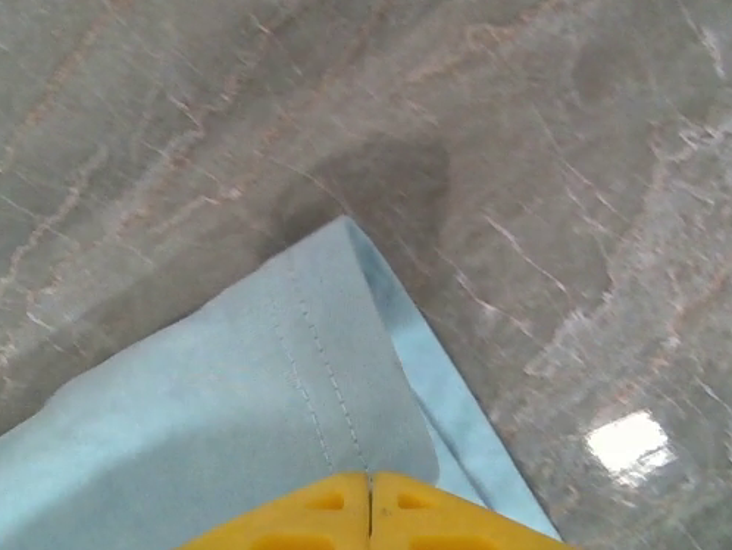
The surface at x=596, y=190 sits 135 mm from the camera.
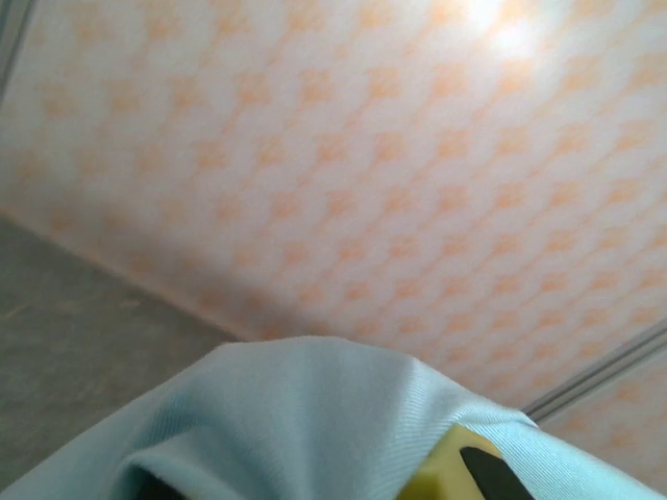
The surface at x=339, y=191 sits 671 mm from the camera.
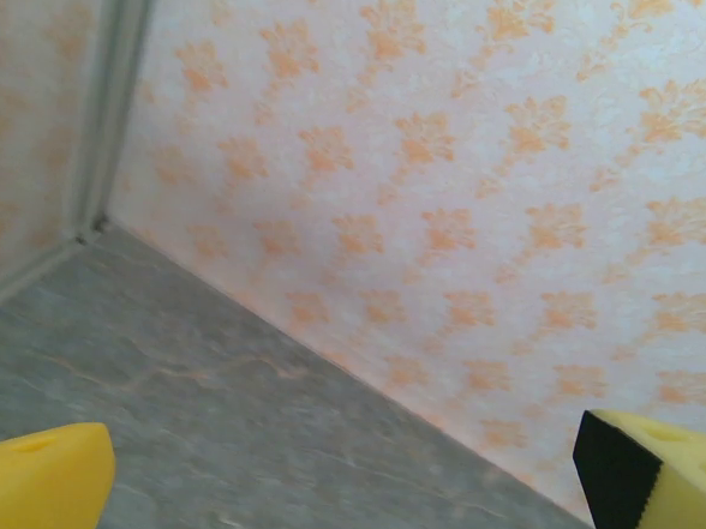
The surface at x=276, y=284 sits 560 mm from the camera.
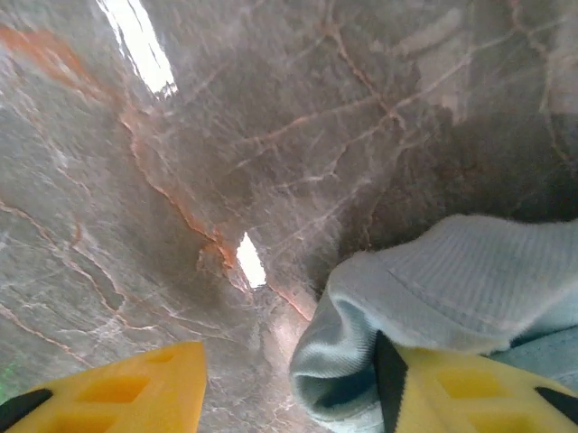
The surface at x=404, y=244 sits 80 mm from the camera.
